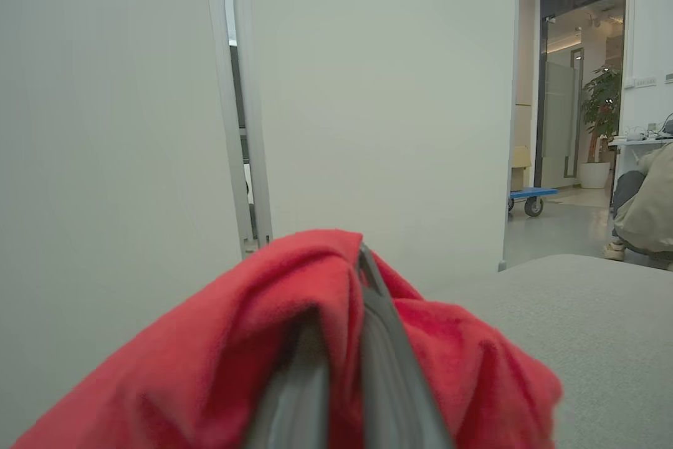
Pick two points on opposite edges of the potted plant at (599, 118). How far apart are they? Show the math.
True span ≈ 142.5 cm
Endpoints: (596, 188), (603, 66)
Span in the image = √((603 - 596)² + (188 - 66)²) = 122 px
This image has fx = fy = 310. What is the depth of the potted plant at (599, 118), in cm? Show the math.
Depth = focal length × true span / span in the image = 310 × 142.5 / 122 = 362.1 cm
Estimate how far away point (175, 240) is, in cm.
65.7
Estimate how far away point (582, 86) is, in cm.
361.3
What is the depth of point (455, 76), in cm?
95.1
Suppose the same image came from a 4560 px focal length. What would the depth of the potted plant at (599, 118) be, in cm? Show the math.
Depth = focal length × true span / span in the image = 4560 × 142.5 / 122 = 5326.2 cm
